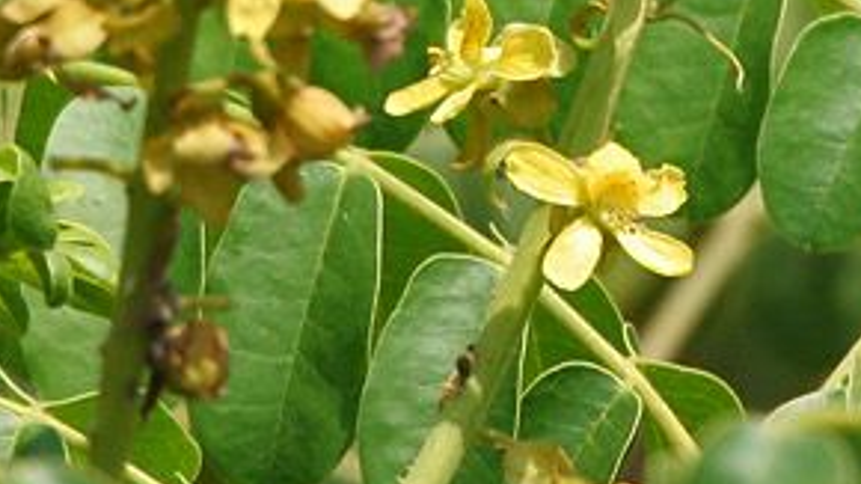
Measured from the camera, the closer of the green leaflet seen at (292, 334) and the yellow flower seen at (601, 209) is the yellow flower.
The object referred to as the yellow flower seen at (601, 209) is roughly 2 cm long.
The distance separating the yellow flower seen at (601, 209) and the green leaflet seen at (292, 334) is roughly 9 cm.
